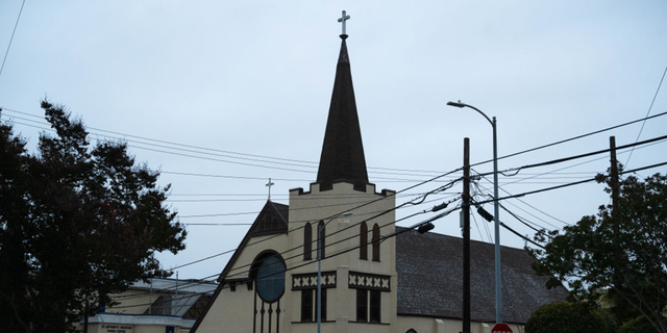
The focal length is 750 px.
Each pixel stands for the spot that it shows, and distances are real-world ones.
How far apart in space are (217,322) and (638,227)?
2700 cm

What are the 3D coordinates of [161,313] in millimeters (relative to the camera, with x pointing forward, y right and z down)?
(62062, -14201, 12142)

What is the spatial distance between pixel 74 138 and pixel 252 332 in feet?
52.4

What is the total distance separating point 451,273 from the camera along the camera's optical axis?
47.0 meters

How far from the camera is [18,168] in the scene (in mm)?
27922

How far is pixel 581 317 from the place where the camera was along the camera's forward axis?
34.6 m

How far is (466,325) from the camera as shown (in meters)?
26.1

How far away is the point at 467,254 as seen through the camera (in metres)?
26.4

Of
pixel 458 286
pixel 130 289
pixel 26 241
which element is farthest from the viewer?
pixel 130 289

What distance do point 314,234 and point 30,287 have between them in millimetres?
15536

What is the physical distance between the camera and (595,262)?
84.4 ft

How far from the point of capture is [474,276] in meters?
48.4

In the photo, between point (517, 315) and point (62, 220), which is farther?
point (517, 315)

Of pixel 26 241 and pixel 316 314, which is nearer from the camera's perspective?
pixel 26 241

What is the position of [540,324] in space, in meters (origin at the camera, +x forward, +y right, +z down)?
(36.16, 9.92, 7.57)

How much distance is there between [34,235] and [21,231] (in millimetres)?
565

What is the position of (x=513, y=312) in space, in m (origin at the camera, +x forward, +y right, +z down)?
(47.22, 11.26, 9.17)

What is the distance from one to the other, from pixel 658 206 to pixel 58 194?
2148cm

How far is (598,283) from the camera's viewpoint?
1021 inches

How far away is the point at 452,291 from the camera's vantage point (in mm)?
45469

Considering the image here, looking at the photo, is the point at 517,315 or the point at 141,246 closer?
the point at 141,246

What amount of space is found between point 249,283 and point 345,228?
7730mm

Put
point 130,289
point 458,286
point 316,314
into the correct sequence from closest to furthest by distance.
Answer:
1. point 316,314
2. point 458,286
3. point 130,289
